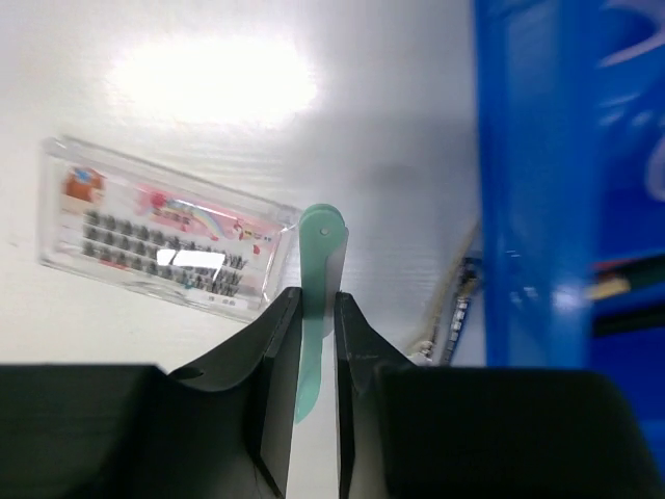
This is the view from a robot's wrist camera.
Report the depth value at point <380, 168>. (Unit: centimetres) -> Its depth is about 18.8 cm.
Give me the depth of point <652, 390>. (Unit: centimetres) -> 18.3 cm.
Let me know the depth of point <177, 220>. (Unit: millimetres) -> The camera is 200 mm from point <177, 220>.
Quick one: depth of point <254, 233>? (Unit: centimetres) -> 20.2 cm, roughly.
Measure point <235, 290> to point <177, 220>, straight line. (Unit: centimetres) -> It comes to 4.6 cm.
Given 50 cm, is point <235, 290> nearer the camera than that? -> yes
